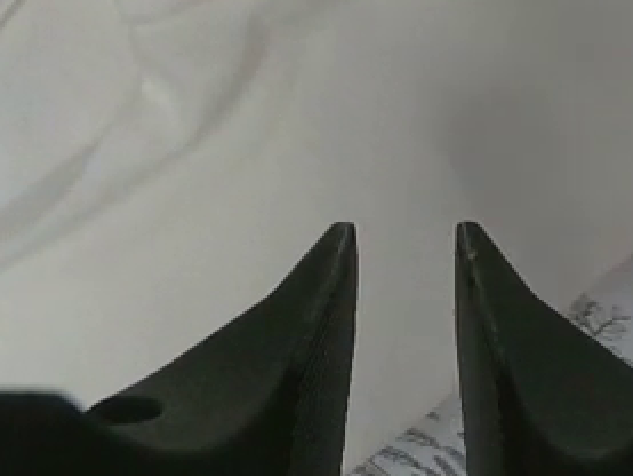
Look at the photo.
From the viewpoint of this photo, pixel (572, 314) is 7.9 inches away.
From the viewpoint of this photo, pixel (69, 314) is 9.6 inches away.
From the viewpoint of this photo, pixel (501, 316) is 4.0 inches away.
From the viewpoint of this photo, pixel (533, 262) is 7.9 inches away.
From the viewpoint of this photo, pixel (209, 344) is 3.8 inches away.
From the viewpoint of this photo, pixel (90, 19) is 8.5 inches away.
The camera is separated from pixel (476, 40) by 7.4 inches.
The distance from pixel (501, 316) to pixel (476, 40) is 4.0 inches.
